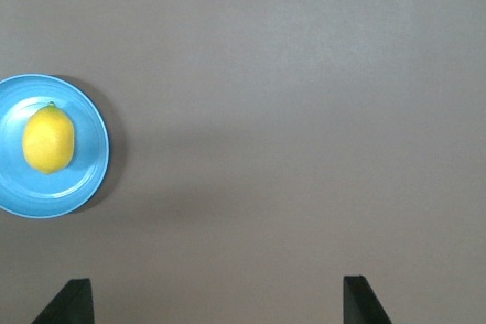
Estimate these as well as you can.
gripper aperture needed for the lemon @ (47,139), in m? About 0.075 m across.
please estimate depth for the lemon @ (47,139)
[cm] Roughly 53.3 cm from the viewpoint.
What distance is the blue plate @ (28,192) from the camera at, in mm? That's 592 mm.
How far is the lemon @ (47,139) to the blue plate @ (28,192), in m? I'd say 0.111 m.
